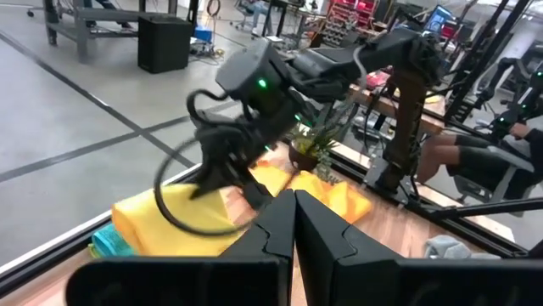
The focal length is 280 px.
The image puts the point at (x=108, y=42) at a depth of 3.65 m.
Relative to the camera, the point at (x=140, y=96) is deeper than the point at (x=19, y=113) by 0.72 m.
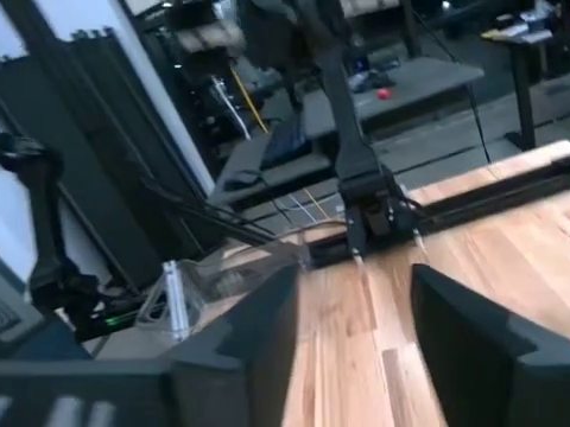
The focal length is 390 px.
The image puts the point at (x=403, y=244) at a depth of 0.64 m.
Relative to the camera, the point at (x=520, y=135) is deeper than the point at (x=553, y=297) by 2.15 m.
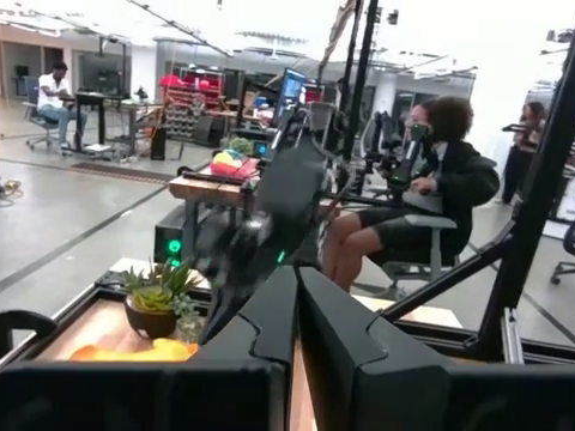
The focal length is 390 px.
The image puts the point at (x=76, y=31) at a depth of 4.92 m.
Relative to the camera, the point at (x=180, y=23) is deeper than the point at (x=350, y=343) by 5.01 m.
